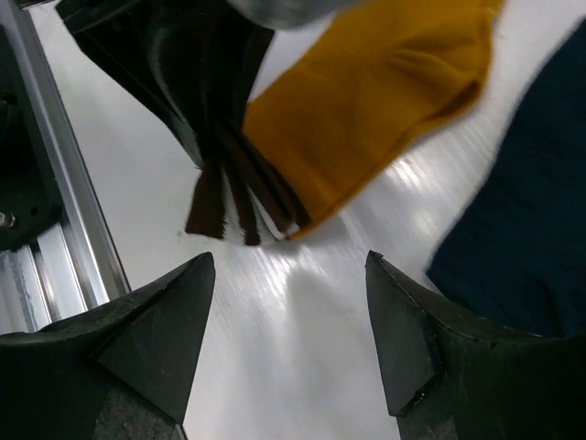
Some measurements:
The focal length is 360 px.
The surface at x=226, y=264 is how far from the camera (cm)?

The z-distance from the camera to the surface at x=226, y=264 is 21.2 centimeters.

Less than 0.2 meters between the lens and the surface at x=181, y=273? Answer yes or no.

yes

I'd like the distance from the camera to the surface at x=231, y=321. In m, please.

The camera sees the surface at x=231, y=321 at a depth of 0.205 meters.

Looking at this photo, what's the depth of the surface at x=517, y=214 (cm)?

From the viewpoint of this photo, the surface at x=517, y=214 is 16.5 centimeters away.

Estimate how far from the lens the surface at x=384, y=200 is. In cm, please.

In camera coordinates, the surface at x=384, y=200 has a depth of 19.3 centimeters.

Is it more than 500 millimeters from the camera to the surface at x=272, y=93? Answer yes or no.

no

